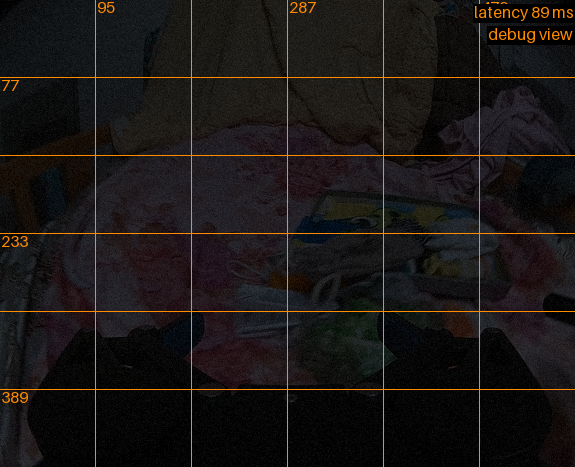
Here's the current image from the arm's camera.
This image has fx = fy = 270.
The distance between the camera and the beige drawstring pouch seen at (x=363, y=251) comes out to 27.2 centimetres.
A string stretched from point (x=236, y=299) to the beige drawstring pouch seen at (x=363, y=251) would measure 13.8 centimetres.
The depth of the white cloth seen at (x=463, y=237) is 35.9 centimetres.
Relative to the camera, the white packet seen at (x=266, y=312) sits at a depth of 26.3 centimetres.
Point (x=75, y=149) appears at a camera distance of 46.5 centimetres.
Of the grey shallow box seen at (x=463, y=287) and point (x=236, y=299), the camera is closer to point (x=236, y=299).
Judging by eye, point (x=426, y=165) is 69.4 centimetres from the camera.
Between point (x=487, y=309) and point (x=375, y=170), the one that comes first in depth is point (x=487, y=309).
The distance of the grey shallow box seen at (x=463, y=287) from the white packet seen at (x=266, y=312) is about 27.4 centimetres.
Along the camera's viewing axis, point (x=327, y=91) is 84.1 centimetres out.
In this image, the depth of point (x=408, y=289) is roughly 27.8 centimetres.
